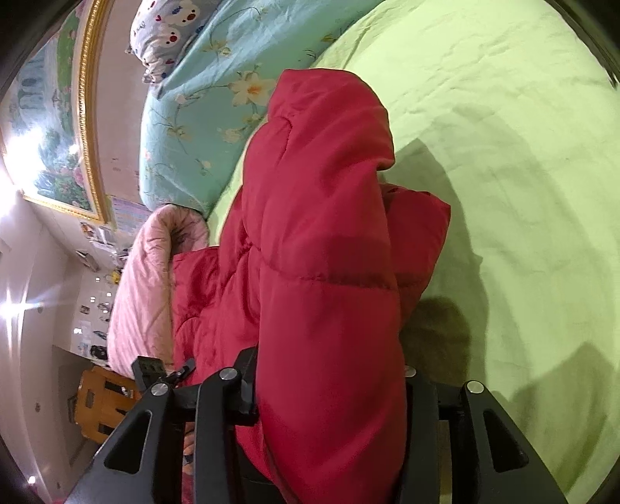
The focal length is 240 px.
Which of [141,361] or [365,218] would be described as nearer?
[365,218]

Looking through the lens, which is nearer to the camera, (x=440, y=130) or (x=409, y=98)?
(x=440, y=130)

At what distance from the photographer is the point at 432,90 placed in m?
0.173

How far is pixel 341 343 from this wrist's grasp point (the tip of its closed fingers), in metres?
0.064

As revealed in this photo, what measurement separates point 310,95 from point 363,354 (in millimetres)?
129

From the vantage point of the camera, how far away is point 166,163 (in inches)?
23.08

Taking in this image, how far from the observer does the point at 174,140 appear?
1.685 ft

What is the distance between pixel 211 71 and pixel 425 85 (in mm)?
441

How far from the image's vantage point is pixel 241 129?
520 millimetres

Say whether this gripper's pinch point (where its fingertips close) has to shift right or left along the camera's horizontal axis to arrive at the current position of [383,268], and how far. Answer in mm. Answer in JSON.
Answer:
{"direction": "right", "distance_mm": 21}

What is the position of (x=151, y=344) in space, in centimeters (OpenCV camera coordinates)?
(-53.7, 26.2, 62.6)

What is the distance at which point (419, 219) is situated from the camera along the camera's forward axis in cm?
11.6

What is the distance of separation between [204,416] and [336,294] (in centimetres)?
5.6

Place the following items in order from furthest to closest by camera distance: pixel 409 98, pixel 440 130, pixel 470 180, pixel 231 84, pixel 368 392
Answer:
pixel 231 84, pixel 409 98, pixel 440 130, pixel 470 180, pixel 368 392

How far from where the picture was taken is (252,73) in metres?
0.367

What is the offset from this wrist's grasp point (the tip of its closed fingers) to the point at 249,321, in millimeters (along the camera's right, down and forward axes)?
(-48, 4, 36)

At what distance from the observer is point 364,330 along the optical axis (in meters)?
0.069

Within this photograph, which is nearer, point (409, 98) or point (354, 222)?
point (354, 222)

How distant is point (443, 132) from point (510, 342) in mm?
171

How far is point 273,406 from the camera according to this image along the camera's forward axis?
0.212ft

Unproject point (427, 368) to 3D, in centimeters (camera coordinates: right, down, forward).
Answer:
(7.4, 6.7, 13.4)

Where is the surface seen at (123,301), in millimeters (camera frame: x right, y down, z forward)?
(-747, 139, 710)

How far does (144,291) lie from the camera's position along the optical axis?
0.674m

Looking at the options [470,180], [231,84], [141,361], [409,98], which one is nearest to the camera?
[470,180]

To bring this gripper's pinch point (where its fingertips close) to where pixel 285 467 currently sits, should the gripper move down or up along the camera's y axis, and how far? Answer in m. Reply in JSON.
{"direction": "down", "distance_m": 0.028}

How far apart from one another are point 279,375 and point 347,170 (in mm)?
76
